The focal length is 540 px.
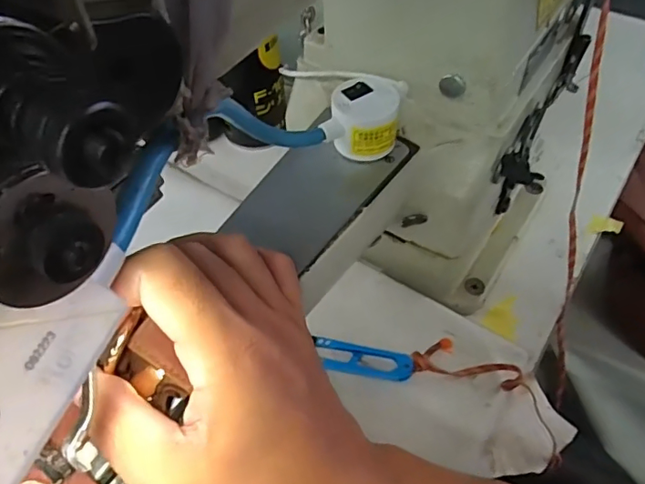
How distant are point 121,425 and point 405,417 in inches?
8.34

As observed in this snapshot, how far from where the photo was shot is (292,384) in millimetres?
190

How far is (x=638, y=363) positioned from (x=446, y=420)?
1.192 feet

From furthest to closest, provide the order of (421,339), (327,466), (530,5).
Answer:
(421,339), (530,5), (327,466)

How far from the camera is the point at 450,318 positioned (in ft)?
1.279

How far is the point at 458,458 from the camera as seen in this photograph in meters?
0.343

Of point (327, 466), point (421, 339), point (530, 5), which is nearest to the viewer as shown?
point (327, 466)

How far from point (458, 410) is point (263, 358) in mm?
209

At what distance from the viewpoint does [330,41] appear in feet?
1.091

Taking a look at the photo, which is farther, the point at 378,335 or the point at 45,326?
the point at 378,335

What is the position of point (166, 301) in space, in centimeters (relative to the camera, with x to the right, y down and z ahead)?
(-5.4, 2.1, 18.6)

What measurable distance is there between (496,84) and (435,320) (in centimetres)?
17.6

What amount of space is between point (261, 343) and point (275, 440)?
0.032m

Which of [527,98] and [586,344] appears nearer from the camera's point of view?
[527,98]

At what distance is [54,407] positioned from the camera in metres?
0.109

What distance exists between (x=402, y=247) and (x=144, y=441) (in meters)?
0.247

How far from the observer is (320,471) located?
0.606 feet

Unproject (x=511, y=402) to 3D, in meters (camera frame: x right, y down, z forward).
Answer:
(0.127, 0.108, 0.363)

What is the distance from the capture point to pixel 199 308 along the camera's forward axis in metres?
0.184

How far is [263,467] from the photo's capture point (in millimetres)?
179

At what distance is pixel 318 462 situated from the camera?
0.185m

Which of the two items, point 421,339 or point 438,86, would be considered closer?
point 438,86

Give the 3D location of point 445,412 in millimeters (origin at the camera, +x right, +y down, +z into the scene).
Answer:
(80, 111, 350)
